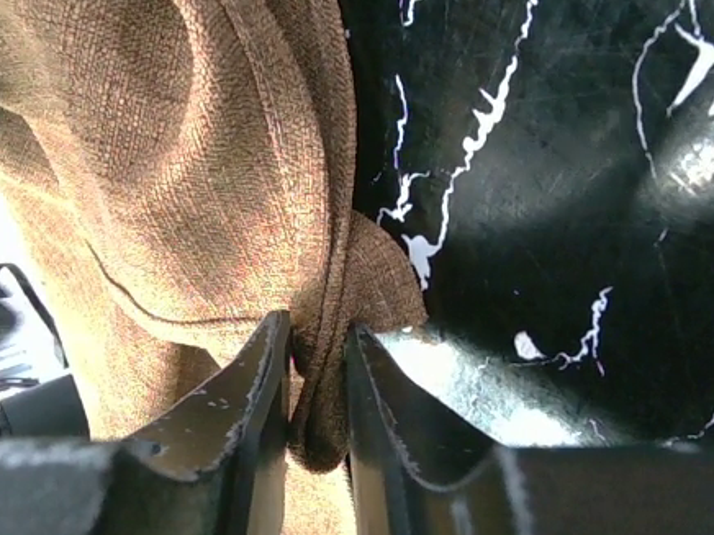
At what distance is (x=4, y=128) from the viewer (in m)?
0.168

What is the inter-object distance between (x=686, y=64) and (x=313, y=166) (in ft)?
0.232

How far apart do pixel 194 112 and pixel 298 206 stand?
0.029 meters

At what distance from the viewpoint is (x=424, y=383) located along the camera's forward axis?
6.06 inches

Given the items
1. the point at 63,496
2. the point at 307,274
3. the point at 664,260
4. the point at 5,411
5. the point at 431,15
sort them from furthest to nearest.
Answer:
the point at 5,411 → the point at 307,274 → the point at 431,15 → the point at 664,260 → the point at 63,496

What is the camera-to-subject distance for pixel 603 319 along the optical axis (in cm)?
11.0

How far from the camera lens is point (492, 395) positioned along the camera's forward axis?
0.137m

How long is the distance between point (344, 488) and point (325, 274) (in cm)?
8.3

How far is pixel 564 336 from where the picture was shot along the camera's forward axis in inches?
4.62

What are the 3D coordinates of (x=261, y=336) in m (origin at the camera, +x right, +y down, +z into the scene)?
(-0.019, 0.014, 0.129)

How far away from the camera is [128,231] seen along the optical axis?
0.147m

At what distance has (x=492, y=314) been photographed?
13.0 cm

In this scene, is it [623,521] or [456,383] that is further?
[456,383]

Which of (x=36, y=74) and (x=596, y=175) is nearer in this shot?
(x=596, y=175)

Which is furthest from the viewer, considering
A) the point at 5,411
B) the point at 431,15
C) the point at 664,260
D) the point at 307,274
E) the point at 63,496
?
the point at 5,411

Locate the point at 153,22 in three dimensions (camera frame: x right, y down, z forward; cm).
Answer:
(-4.4, -5.3, 13.4)

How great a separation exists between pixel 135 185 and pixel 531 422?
0.099 meters

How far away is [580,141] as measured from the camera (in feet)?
0.339

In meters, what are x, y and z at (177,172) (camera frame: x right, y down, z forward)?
(-0.039, -0.021, 0.136)

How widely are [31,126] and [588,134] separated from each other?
0.136 metres

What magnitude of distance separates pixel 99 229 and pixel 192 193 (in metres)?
0.038

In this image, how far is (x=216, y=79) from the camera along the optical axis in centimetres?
12.4
